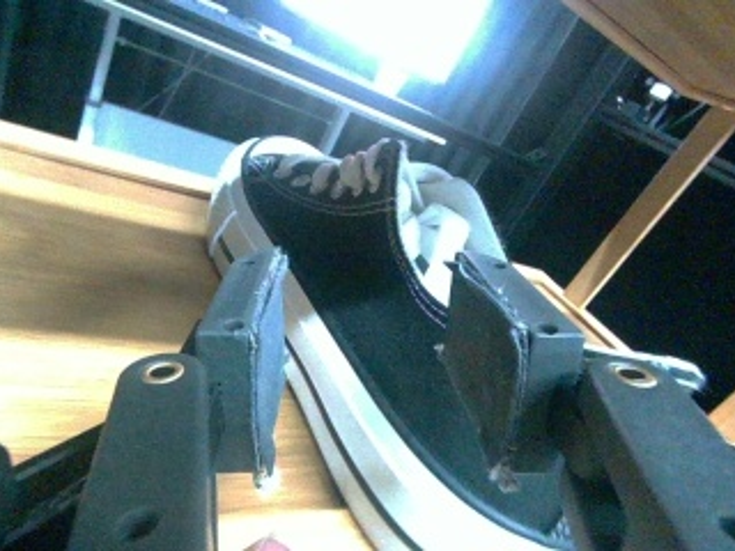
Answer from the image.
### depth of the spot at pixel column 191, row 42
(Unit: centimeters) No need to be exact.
92cm.

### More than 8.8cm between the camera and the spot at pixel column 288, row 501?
Yes

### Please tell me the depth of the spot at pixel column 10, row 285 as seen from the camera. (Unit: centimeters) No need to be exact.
The camera is 15cm from the spot at pixel column 10, row 285.

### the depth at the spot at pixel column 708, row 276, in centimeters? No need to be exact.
Roughly 113cm from the viewpoint.

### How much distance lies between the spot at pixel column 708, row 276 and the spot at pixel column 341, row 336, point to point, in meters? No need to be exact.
My estimate is 1.22m.

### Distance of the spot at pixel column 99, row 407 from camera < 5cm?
No

